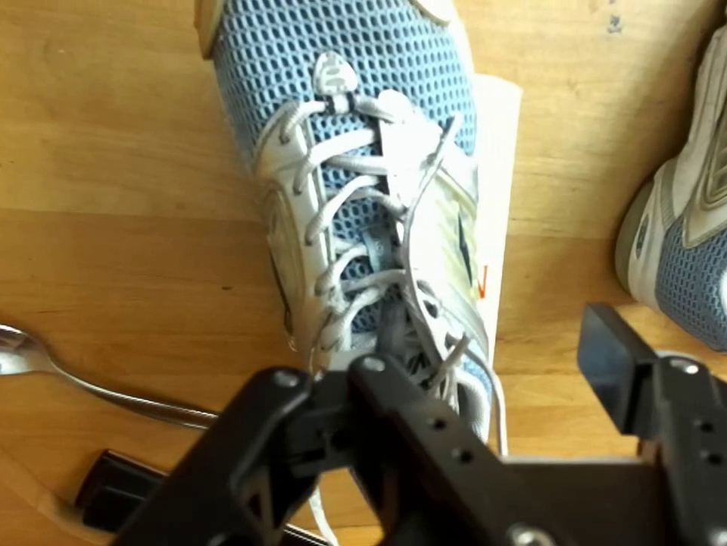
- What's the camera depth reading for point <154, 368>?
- 37.1 centimeters.
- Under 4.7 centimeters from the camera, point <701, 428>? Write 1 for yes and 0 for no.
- 0
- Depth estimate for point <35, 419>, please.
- 38.2 centimeters.
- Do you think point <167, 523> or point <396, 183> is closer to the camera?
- Point <167, 523>.
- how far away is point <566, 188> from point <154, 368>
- 28.8 centimeters.
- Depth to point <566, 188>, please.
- 33.4 centimeters.
